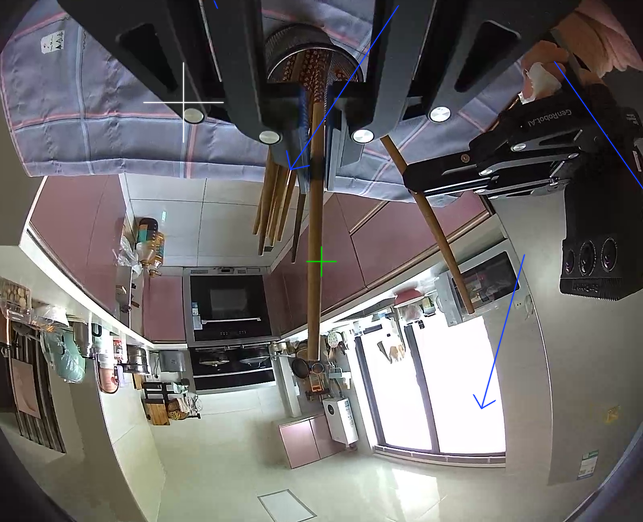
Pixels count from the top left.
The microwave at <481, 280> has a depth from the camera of 86 cm.
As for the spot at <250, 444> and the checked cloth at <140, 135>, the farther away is the spot at <250, 444>.
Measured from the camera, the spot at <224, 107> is 7 cm away.
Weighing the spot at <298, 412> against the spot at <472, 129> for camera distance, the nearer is the spot at <472, 129>.
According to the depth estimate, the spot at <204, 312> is 207 cm from the camera.
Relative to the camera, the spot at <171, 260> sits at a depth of 203 cm.
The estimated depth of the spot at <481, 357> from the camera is 122 cm.
